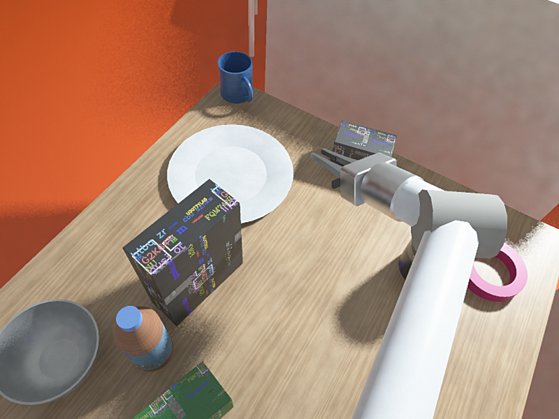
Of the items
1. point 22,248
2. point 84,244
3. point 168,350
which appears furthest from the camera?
point 22,248

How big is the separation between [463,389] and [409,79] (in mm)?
679

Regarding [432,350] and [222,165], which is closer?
[432,350]

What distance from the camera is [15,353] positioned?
2.131 feet

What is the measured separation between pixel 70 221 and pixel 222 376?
1.288m

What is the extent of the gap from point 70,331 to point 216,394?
0.889ft

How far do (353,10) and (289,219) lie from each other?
0.506 meters

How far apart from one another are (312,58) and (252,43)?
122.1cm

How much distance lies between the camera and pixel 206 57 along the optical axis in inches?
89.61

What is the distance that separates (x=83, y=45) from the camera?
7.475 ft

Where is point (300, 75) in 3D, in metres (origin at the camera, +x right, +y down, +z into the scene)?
(0.057, -0.369, 1.190)

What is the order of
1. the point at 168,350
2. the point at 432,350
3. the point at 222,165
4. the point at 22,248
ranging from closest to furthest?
1. the point at 432,350
2. the point at 168,350
3. the point at 222,165
4. the point at 22,248

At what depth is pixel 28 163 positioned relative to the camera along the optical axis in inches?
72.56

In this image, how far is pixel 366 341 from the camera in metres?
0.708

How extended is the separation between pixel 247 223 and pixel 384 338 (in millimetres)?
468

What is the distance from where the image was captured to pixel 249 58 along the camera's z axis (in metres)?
0.954

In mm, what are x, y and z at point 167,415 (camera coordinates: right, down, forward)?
(-149, 274, 572)

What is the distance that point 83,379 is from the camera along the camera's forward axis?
60.9 centimetres

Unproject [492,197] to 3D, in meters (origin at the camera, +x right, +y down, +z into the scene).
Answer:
(0.239, -0.013, 0.484)

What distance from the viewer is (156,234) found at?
57.4 centimetres

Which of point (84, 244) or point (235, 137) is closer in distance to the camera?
point (84, 244)

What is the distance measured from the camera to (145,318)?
1.885 feet

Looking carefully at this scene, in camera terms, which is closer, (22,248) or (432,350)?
(432,350)
